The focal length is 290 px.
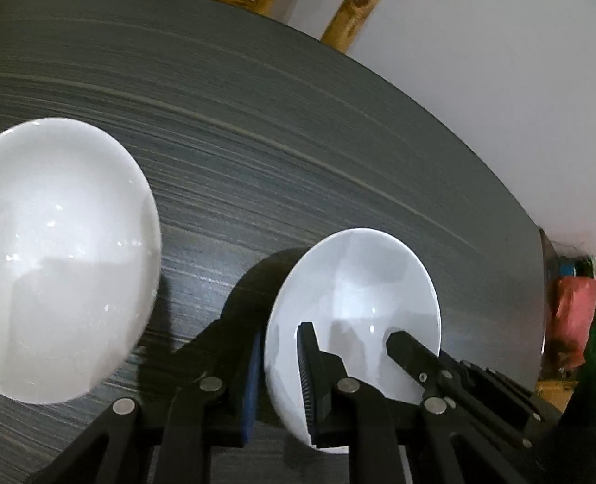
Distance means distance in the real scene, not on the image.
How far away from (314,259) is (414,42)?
45.7cm

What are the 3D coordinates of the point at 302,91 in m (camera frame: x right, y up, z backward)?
(0.006, 0.125, -0.213)

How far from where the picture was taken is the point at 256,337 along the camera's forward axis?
4.36 inches

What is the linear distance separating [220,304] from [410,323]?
4.63 inches

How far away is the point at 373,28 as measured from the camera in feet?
1.196

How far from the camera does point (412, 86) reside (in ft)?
1.496

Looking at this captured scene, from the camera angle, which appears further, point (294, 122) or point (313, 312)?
point (294, 122)

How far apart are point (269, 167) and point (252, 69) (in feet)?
0.300

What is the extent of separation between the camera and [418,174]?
0.260 metres

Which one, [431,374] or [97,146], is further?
[431,374]

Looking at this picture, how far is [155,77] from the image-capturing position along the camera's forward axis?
0.157m

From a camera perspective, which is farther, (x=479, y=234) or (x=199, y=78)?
(x=479, y=234)

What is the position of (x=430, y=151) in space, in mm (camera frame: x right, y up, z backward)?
(150, 101, -283)

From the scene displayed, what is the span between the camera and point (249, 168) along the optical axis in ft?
0.578

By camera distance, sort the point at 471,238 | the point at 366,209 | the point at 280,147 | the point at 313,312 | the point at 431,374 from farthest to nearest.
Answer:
the point at 471,238, the point at 366,209, the point at 280,147, the point at 313,312, the point at 431,374

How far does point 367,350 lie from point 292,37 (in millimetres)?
280

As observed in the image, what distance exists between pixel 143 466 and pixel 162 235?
0.388ft

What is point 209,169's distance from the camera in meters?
0.163

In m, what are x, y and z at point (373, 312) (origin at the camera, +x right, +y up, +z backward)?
(0.049, -0.045, -0.175)

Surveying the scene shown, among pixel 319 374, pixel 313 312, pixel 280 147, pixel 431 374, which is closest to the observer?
pixel 319 374

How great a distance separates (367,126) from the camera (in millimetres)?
239

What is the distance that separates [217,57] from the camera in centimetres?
18.2

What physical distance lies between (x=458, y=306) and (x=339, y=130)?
0.207 m
